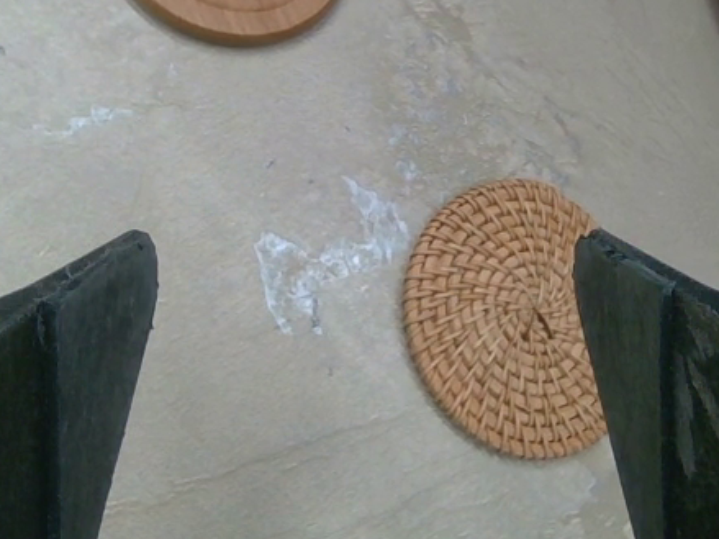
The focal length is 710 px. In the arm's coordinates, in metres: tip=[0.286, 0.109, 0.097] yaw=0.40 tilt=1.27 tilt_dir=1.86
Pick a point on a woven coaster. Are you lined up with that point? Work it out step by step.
Woven coaster: pixel (490, 320)
Where the gripper would land if lowered straight down: (275, 311)
Error right in the picture ~ 0.076 m
Error up in the picture ~ -0.001 m
Picture right, in the arm's axes = (cos(yaw), sin(yaw)) = (cos(0.40), sin(0.40)) = (0.921, 0.389)
Picture up, in the arm's axes = (-sin(yaw), cos(yaw)) = (-0.389, 0.921)
Move = error right * picture right + error up * picture up = 0.076 * (0.921, 0.389) + (-0.001) * (-0.389, 0.921) = (0.070, 0.029) m
Goal = tip + move = (0.286, 0.109) + (0.070, 0.029) = (0.356, 0.138) m
Length of the move = sqrt(0.070**2 + 0.029**2) = 0.076 m
Lined up (within 0.02 m)? 0.076 >= 0.02, so no
